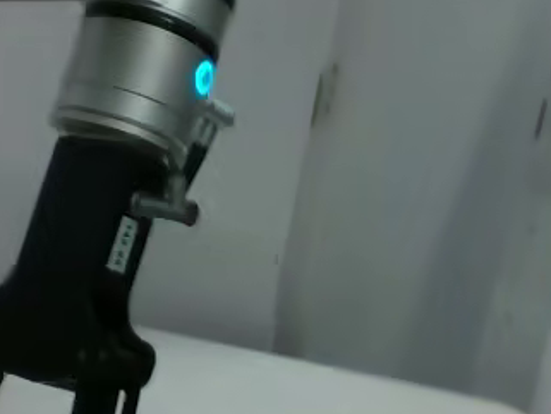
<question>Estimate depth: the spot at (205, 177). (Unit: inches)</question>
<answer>Approximately 33.1 in.</answer>
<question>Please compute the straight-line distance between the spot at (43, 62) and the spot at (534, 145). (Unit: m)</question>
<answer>The distance is about 0.406 m.</answer>
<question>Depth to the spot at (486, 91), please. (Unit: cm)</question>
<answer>Depth: 85.0 cm.</answer>
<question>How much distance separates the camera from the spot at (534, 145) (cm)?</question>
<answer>89.7 cm, roughly.</answer>
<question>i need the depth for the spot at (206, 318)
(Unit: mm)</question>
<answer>Roughly 864 mm.</answer>
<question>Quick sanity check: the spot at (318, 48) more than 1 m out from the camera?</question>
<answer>no</answer>
